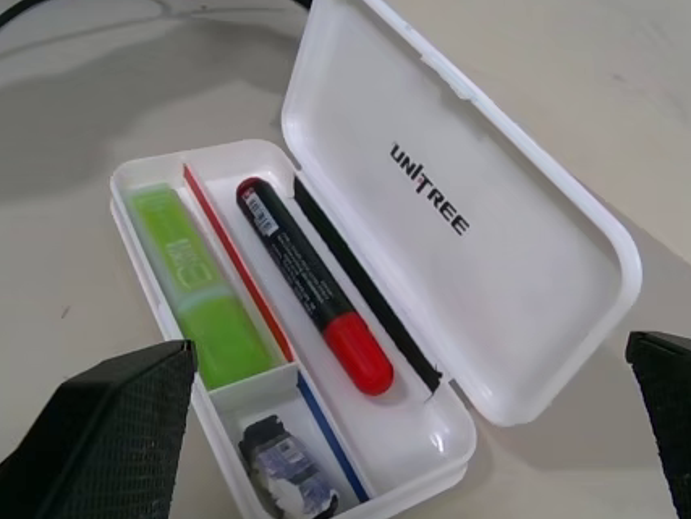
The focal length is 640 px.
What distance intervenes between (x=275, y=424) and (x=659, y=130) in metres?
0.36

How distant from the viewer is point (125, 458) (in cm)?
7.3

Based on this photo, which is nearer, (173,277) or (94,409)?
(94,409)

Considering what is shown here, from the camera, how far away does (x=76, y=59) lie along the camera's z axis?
1.296 ft

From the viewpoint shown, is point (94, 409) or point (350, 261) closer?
point (94, 409)

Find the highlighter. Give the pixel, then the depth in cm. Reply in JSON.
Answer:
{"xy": [193, 282], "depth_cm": 26.7}

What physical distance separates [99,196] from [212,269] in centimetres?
8.4

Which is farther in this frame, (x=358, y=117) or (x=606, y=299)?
(x=358, y=117)

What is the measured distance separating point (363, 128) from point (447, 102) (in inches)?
2.21

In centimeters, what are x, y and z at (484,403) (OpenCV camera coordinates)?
(5.2, 5.4, 23.3)

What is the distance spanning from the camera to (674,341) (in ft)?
0.29

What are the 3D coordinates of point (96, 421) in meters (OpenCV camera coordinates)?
(-0.027, 0.018, 0.069)

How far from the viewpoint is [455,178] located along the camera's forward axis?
0.786 ft

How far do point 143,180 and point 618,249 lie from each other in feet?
0.75

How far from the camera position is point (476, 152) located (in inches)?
9.02

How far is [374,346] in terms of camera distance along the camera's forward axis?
9.78 inches

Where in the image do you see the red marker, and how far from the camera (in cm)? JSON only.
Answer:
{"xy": [314, 288], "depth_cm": 26.6}

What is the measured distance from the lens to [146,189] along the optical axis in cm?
30.8

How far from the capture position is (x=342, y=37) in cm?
29.2
